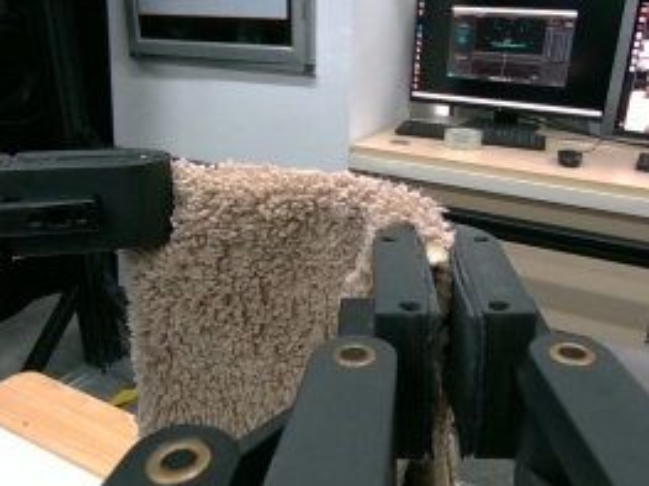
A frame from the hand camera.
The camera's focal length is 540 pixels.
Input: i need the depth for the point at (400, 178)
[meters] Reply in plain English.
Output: Close to 1.39 meters.
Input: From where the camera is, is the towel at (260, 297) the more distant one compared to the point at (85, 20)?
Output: no
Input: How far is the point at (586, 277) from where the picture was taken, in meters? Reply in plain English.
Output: 1.28 meters from the camera.
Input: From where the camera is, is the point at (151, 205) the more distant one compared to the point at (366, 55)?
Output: no
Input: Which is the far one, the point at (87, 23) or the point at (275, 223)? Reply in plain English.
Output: The farther one is the point at (87, 23).
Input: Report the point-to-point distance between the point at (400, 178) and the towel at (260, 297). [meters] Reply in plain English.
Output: About 1.28 meters.
